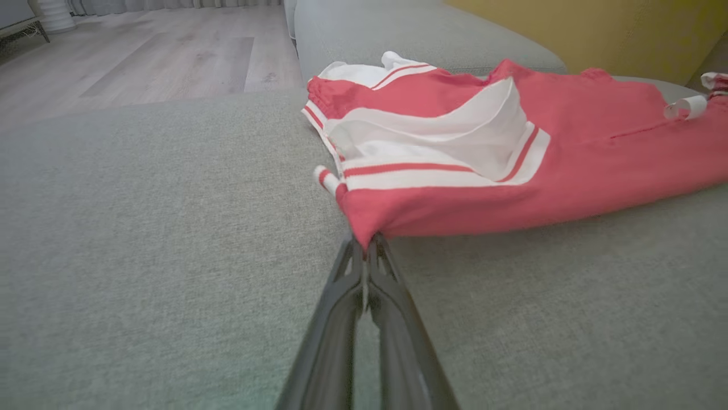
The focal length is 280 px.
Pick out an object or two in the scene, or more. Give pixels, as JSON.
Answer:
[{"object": "garment", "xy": [455, 193]}]

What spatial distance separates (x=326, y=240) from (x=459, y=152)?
8.4cm

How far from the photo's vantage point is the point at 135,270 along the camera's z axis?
0.444 feet

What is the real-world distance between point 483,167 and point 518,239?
46 mm

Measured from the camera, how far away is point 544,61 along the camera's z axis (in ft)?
1.88

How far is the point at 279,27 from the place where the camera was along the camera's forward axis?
211.5 centimetres

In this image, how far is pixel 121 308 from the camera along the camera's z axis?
12.2 centimetres

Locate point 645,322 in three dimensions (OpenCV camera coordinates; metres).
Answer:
(0.138, 0.051, 0.128)

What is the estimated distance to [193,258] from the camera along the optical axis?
141 mm

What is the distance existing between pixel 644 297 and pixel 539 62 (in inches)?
23.94

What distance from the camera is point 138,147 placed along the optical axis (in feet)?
0.71

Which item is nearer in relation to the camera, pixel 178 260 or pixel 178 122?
pixel 178 260

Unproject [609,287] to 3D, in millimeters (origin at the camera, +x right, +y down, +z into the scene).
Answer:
(128, 37, 139)

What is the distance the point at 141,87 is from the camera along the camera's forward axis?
1237 mm

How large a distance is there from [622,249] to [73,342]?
279 mm

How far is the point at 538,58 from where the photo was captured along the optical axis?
571 millimetres

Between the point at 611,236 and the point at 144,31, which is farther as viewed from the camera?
the point at 144,31

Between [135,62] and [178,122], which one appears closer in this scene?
[178,122]
